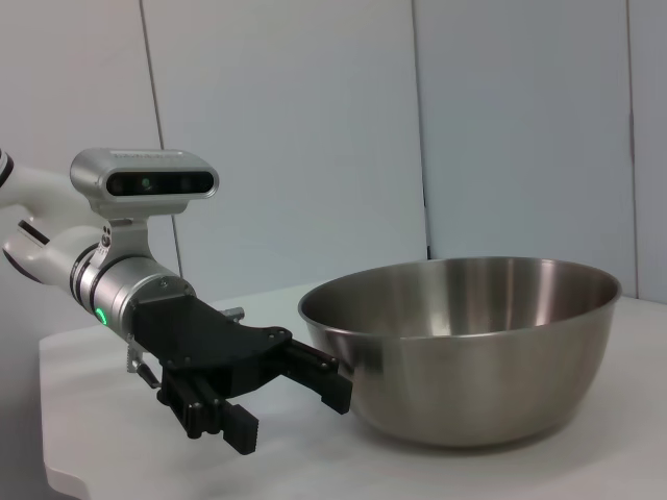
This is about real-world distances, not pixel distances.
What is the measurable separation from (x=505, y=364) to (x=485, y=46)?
570 millimetres

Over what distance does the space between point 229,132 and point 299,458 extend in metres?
0.54

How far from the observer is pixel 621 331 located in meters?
0.59

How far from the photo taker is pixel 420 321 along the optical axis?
1.769 ft

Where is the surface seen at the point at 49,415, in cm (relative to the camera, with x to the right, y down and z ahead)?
(-24.6, 13.8, 53.8)

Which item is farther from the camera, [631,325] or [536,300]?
[631,325]

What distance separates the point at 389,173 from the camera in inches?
38.15

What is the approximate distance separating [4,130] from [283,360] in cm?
55.5

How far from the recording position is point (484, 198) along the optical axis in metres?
0.88

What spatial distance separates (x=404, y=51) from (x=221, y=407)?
0.75 metres

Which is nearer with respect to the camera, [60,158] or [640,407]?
[640,407]

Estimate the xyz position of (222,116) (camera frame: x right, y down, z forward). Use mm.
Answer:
(-158, -182, 848)

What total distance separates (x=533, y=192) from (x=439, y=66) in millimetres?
242

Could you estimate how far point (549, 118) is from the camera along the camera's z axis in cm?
75.0

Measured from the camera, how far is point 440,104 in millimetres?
925

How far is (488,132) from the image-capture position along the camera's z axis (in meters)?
0.85

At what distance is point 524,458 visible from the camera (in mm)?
391

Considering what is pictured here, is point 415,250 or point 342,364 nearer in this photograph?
point 342,364

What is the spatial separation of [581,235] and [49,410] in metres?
0.59

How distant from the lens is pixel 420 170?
3.256 ft

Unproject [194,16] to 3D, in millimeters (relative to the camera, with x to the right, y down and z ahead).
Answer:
(-187, -301, 814)

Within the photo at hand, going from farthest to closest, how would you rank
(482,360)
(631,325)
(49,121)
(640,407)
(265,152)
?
(265,152)
(49,121)
(631,325)
(640,407)
(482,360)

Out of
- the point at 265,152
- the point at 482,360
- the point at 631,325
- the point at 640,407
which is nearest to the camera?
the point at 482,360
